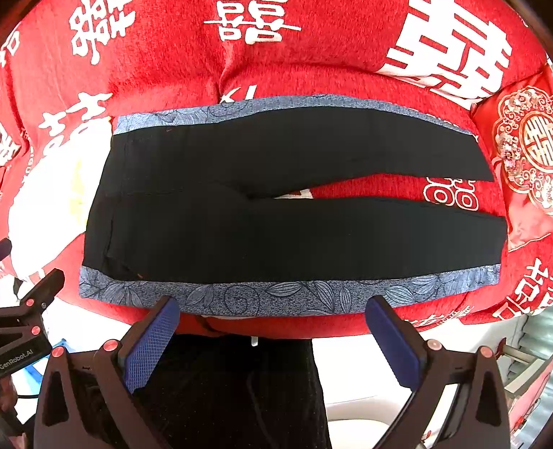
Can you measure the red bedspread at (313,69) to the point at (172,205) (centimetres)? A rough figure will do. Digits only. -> 36
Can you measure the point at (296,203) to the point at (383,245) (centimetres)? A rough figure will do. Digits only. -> 14
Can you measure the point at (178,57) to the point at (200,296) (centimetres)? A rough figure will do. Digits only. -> 44
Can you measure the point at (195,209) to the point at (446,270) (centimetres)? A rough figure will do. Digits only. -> 41
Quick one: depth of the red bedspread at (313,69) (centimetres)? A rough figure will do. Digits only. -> 35
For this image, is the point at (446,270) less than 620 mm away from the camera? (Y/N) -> Y
